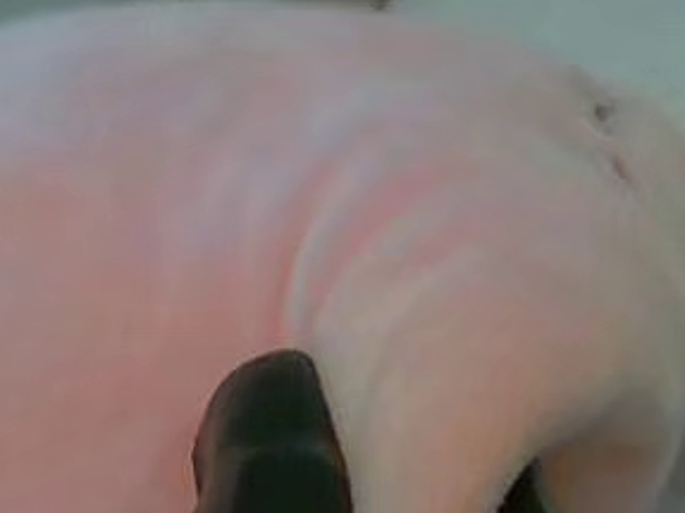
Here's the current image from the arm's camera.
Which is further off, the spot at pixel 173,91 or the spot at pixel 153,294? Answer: The spot at pixel 173,91.
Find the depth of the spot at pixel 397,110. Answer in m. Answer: About 0.132 meters.
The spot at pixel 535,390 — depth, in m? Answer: About 0.073 meters.
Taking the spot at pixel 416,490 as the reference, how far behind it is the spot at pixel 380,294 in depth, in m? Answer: About 0.021 meters.
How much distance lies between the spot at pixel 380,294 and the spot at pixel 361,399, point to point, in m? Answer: About 0.015 meters.
